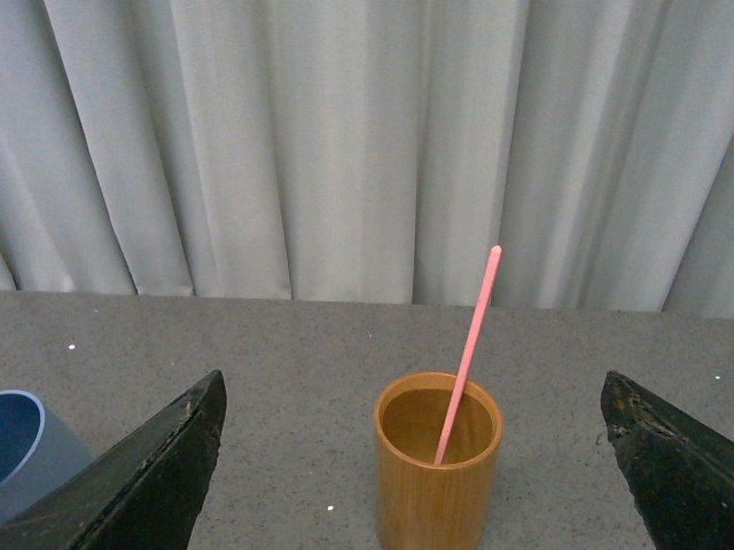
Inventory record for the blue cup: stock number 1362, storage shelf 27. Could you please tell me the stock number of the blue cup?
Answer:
The stock number of the blue cup is 1362.
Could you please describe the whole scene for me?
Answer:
Two cups, one orange-brown and one blue, are on a dark grey surface, and a thin pink stick stands in the orange-brown one. A pale grey curtain hangs behind them. Two dark gripper fingers reach in from the lower left and lower right.
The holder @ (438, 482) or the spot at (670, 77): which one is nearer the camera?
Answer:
Pretty sure it's the holder @ (438, 482).
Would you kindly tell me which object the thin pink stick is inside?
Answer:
The orange-brown cup.
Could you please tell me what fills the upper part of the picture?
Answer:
It is a pale grey curtain hanging in folds.
